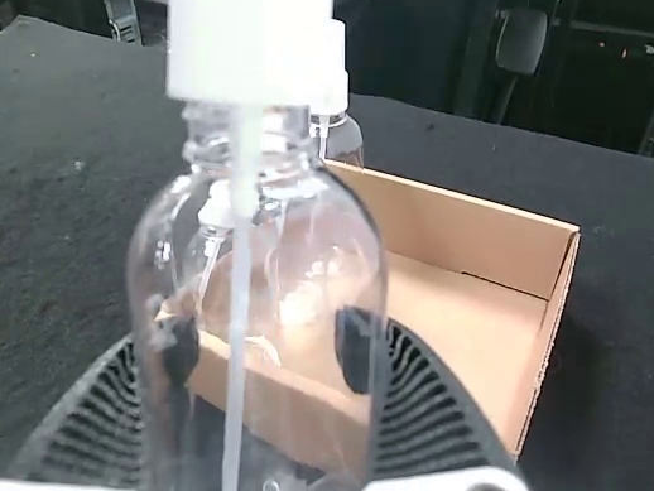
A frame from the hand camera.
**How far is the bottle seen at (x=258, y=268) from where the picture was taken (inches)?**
I'd say 4 in.

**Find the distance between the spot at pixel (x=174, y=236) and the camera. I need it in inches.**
It's about 4 in away.

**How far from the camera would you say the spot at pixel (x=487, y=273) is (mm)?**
That's 327 mm.

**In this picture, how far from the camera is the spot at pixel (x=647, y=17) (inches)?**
60 in or so.

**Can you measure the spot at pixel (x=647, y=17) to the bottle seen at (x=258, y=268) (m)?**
Straight line: 1.77 m.

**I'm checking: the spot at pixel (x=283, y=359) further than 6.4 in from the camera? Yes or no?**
No.

